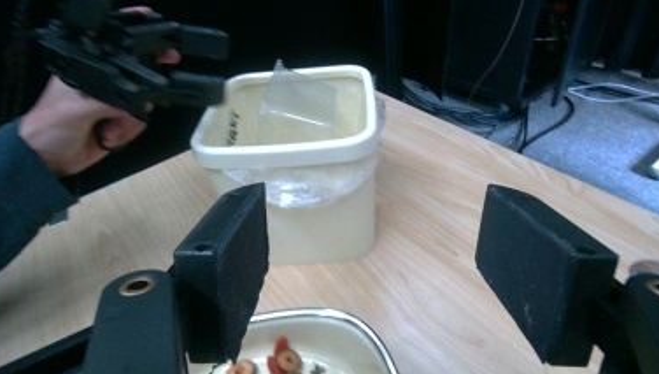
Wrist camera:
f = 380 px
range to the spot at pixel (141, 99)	278 millimeters.
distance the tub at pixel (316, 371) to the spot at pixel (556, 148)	1551 millimeters.
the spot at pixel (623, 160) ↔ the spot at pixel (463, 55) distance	702 millimeters.
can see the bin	Yes.
